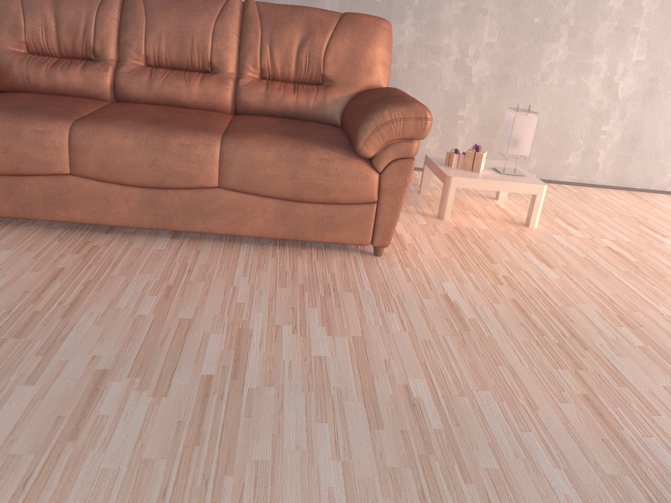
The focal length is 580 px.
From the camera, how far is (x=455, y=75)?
3.90m

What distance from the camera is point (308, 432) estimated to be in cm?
137

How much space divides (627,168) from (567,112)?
2.14 ft

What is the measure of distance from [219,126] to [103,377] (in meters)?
1.26

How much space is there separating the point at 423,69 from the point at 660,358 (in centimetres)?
255

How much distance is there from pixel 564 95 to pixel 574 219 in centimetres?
110

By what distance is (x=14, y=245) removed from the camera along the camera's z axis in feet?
7.09

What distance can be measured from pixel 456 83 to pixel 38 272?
115 inches

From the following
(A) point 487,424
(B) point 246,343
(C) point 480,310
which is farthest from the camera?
(C) point 480,310

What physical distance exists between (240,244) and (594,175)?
297 cm

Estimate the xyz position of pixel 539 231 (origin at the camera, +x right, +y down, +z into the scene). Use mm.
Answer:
(1082, -106, 3080)

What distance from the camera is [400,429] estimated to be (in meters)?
1.42

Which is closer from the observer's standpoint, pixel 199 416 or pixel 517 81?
pixel 199 416

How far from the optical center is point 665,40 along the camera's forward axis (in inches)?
154

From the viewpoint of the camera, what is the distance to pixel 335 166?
2.27 meters

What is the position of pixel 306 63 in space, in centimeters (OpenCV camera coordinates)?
(-14, -91, 281)

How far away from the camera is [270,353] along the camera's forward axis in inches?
65.8

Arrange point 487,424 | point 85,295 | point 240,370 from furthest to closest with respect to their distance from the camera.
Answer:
point 85,295
point 240,370
point 487,424

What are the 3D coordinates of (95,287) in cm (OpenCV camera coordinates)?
(-80, 12, 192)

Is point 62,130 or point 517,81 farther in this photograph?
point 517,81

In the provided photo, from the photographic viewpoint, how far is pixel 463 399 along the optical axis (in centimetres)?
156

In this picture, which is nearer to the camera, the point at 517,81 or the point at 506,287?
the point at 506,287

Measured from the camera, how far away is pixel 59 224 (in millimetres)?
2409
